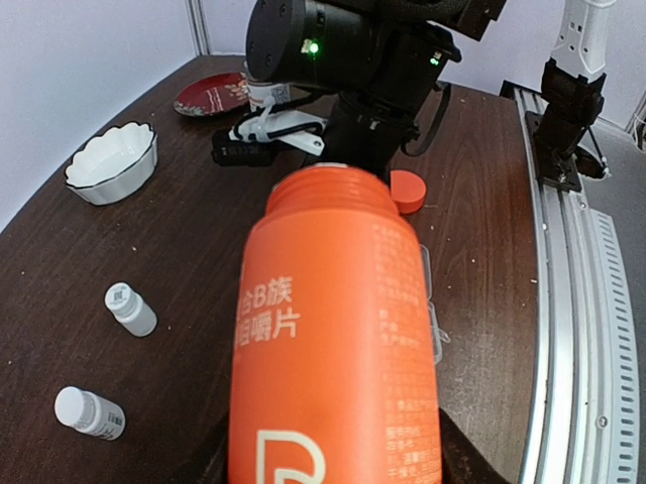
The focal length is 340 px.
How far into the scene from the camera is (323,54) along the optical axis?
0.146 meters

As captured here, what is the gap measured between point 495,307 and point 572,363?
0.312 feet

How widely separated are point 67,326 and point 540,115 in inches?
29.23

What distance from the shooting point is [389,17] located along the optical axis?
0.150 meters

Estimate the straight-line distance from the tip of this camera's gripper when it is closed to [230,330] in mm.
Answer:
202

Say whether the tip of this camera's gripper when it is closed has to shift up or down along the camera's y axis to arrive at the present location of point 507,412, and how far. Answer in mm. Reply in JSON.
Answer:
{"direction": "down", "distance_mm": 75}

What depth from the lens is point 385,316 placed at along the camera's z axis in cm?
6.7

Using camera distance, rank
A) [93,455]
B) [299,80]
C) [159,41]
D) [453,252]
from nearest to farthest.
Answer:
[299,80] → [93,455] → [453,252] → [159,41]

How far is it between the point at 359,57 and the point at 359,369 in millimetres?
156

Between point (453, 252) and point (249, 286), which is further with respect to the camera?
point (453, 252)

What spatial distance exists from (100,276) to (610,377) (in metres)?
0.522

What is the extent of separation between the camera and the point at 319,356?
0.061 meters

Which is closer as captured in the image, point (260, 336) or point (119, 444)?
point (260, 336)

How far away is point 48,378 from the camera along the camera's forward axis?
0.770 ft

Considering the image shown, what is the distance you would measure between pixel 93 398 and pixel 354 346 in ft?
0.781

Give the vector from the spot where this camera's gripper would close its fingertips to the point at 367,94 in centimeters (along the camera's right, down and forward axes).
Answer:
(2.2, -15.2, 10.5)

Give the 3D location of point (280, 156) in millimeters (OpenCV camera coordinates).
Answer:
(-65, -120, 414)

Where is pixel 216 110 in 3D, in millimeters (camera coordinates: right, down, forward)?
(-181, -223, 483)

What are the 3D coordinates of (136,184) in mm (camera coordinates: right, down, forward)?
(-246, -86, 375)

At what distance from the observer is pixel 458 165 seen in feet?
1.326

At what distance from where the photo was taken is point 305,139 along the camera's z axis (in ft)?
0.761

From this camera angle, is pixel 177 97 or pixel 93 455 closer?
pixel 93 455

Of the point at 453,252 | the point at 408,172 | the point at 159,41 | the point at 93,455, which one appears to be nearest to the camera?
the point at 93,455

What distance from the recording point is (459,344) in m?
0.264

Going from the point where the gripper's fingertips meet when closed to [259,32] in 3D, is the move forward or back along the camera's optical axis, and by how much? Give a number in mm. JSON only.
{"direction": "forward", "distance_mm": 63}

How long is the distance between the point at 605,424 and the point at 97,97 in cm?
86.0

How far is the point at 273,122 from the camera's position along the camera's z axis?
23.2cm
